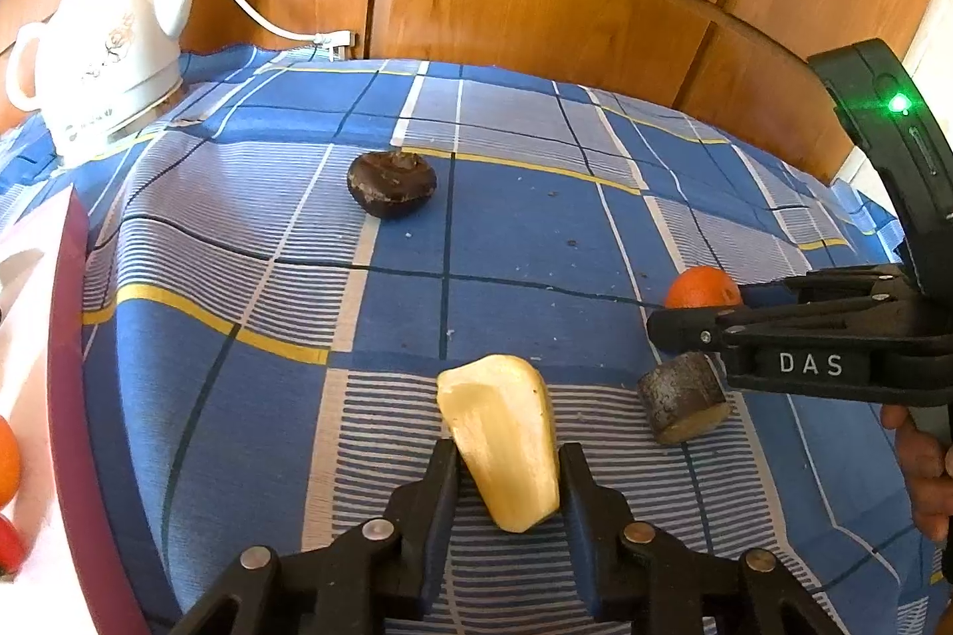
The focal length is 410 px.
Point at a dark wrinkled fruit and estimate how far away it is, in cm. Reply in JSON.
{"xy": [389, 183], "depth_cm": 17.3}
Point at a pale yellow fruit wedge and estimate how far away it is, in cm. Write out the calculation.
Position in the image: (496, 411)
Edge pixels: (476, 361), (546, 516)
Size in pixels = √((546 - 476)² + (516 - 361)²) = 170 px
Actual size ≈ 4.5 cm
Distance from the camera = focal length × actual size / size in pixels = 410 × 4.5 / 170 = 10.9 cm
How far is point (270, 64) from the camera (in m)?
0.295
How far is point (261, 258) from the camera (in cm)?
15.2
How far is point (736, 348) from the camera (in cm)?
10.9
